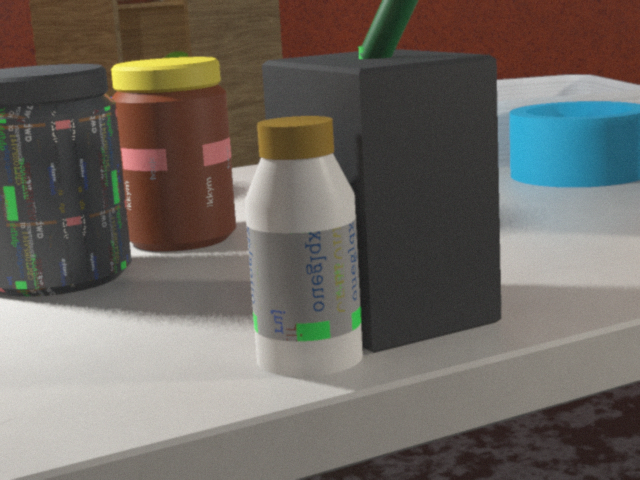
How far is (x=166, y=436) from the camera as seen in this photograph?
39.2cm

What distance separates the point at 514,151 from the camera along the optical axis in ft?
2.640

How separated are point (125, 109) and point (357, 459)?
29.5cm

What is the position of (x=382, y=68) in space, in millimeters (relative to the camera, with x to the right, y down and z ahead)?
(25, -68, 441)

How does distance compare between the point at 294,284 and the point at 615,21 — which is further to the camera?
the point at 615,21

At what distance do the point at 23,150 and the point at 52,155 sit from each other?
0.014 metres

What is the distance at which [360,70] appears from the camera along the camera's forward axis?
43.6cm

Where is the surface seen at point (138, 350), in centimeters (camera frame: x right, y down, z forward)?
(-8.0, 4.9, 48.6)

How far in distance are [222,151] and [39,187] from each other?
0.132 m

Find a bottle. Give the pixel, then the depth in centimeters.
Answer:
[303,252], 43.0 centimeters

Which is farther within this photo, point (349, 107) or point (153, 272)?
point (153, 272)

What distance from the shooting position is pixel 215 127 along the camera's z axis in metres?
0.650

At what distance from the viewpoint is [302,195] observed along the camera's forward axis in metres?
0.426

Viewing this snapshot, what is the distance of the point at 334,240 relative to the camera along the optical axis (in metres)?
0.433

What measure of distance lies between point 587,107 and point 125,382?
51.0 centimetres

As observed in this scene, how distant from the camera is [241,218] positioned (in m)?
0.737

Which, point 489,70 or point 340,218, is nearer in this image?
point 340,218

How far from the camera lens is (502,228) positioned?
667mm
